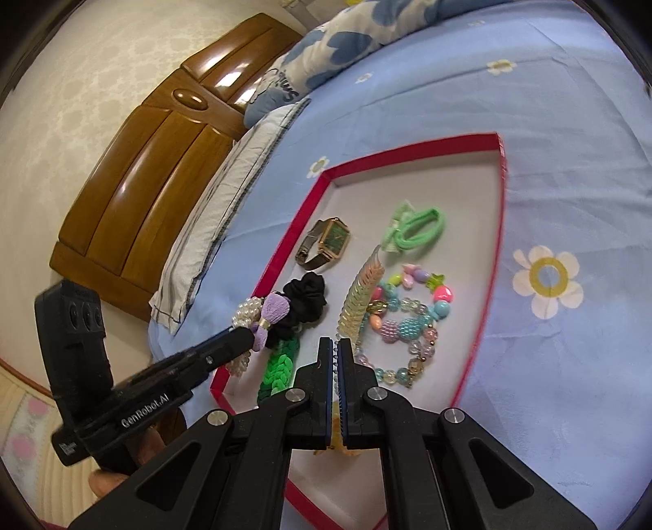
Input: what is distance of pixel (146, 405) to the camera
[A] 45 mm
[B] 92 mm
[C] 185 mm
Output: [B] 92 mm
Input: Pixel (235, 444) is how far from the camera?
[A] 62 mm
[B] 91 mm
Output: [A] 62 mm
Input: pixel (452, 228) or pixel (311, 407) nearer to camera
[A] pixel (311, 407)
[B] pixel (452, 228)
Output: [A] pixel (311, 407)
